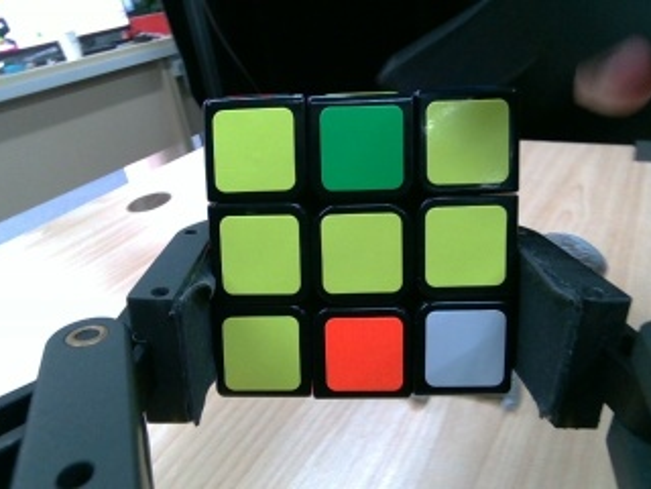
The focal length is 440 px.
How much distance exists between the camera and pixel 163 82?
1753 mm

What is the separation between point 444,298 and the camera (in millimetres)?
86

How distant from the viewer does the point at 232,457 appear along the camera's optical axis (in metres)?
0.197

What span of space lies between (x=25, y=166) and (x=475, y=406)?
5.256 feet

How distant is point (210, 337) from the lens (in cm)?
8.7

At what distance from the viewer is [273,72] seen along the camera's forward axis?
1463 mm

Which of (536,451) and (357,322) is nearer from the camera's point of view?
(357,322)

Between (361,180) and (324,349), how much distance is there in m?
0.034

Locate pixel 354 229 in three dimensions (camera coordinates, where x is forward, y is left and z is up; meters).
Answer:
(0.085, -0.006, 0.003)

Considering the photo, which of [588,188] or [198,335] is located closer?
[198,335]

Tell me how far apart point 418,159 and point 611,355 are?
0.147 feet

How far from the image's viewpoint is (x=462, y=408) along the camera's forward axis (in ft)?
0.673

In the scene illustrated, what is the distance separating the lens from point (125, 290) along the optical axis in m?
0.330

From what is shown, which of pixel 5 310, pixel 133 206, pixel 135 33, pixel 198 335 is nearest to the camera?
pixel 198 335

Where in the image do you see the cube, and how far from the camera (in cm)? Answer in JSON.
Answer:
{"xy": [363, 245], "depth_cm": 8.6}

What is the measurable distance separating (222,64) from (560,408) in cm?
155.9

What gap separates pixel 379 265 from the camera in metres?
0.086

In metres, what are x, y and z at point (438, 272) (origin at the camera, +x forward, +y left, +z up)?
(0.085, -0.022, -0.005)
